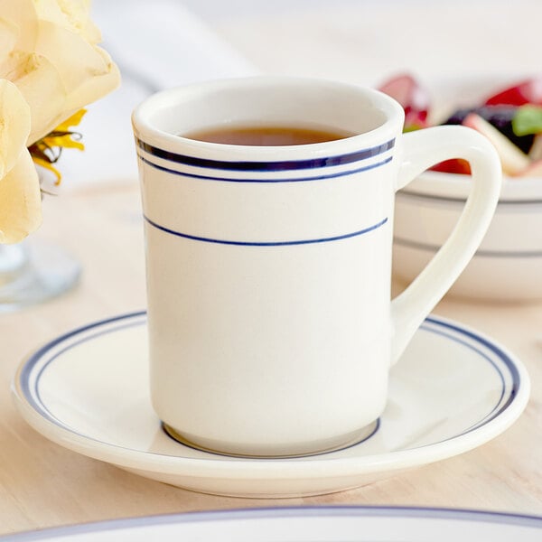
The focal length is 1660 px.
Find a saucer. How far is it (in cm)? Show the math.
Pixel: (132, 435)
Opposite edges: (20, 410), (522, 410)
Size in pixels = 522 − 20 = 502 px
Real size ≈ 15.6 cm
Depth = focal length × real size ÷ size in pixels = 1660 × 15.6 ÷ 502 = 51.6 cm
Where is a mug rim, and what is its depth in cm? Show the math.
Pixel: (262, 152)
Opposite edges: (132, 125), (403, 119)
Size in pixels = √((403 − 132)² + (125 − 119)²) = 271 px
Real size ≈ 7.7 cm
Depth = focal length × real size ÷ size in pixels = 1660 × 7.7 ÷ 271 = 47.2 cm
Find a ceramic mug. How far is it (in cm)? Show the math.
Pixel: (287, 261)
Opposite edges: (238, 453), (331, 82)
Size in pixels = √((331 − 238)² + (453 − 82)²) = 382 px
Real size ≈ 11.2 cm
Depth = focal length × real size ÷ size in pixels = 1660 × 11.2 ÷ 382 = 48.7 cm
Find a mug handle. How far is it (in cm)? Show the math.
Pixel: (463, 230)
Opposite edges: (393, 362), (467, 127)
Size in pixels = √((467 − 393)² + (362 − 127)²) = 246 px
Real size ≈ 7.6 cm
Depth = focal length × real size ÷ size in pixels = 1660 × 7.6 ÷ 246 = 51.3 cm
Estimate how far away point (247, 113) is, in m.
0.522
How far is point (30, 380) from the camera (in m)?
0.524
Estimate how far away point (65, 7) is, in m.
0.521
